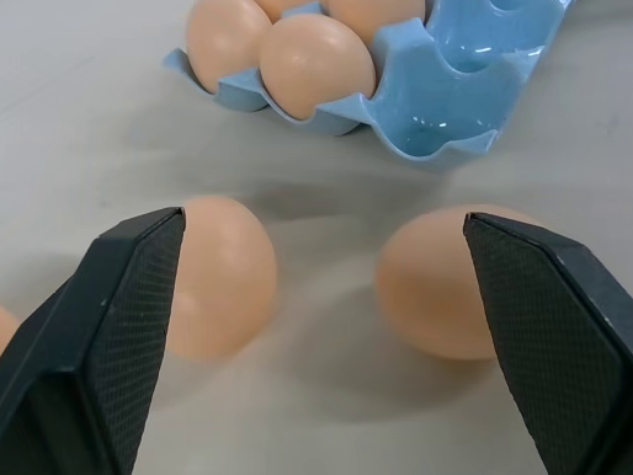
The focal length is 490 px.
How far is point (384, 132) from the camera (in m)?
0.17
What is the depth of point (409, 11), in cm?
19.9
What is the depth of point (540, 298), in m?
0.07
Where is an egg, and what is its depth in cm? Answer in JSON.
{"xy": [227, 27], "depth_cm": 20.3}
